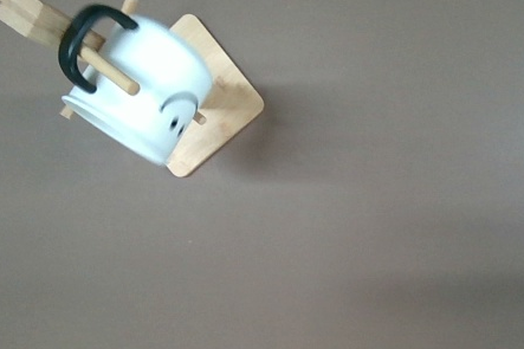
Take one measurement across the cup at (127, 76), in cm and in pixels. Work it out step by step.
Physical size ≈ 9.2 cm
Opposite edges: (97, 126), (160, 24)
Apparent size = √((160 - 97)² + (126 - 24)²) = 120 px
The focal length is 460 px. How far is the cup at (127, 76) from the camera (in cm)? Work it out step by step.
Distance = focal length · physical size / apparent size = 460 · 9.2 / 120 = 35.3 cm
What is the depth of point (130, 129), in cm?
34.9
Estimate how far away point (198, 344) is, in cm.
67.5
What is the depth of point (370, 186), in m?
0.63
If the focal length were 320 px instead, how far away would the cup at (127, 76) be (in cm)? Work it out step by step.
Distance = focal length · physical size / apparent size = 320 · 9.2 / 120 = 24.5 cm
